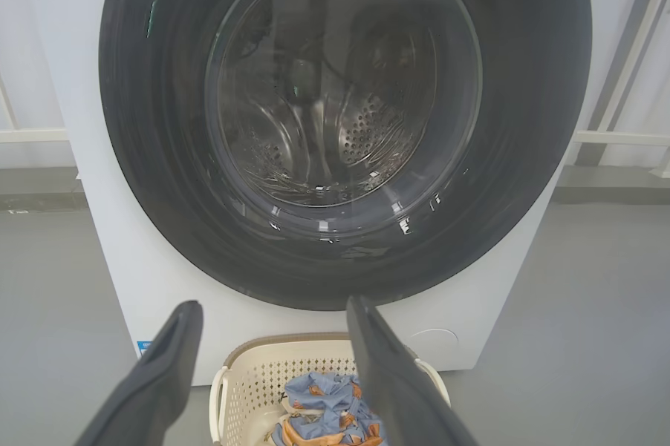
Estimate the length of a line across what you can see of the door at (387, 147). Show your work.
Physical size ~ 45.8 cm
Endpoints: (113, 147), (566, 147)
Size in pixels = 566 - 113 = 453 px
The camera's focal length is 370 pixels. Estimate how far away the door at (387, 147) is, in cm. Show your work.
Distance = focal length * physical size / size in pixels = 370 * 45.8 / 453 = 37.4 cm
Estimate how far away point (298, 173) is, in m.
0.463
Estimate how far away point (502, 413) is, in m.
0.582
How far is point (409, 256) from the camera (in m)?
0.443
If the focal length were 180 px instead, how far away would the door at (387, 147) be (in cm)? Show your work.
Distance = focal length * physical size / size in pixels = 180 * 45.8 / 453 = 18.2 cm
